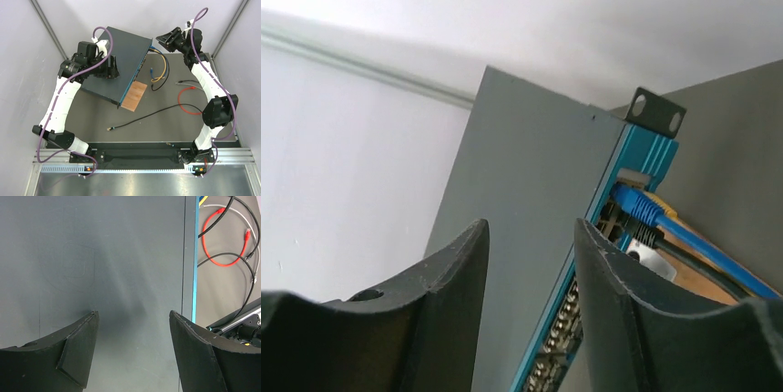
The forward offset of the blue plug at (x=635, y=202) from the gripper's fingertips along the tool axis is 4cm.
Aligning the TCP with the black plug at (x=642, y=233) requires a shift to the right.
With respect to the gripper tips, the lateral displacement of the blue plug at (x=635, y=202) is 6cm right.
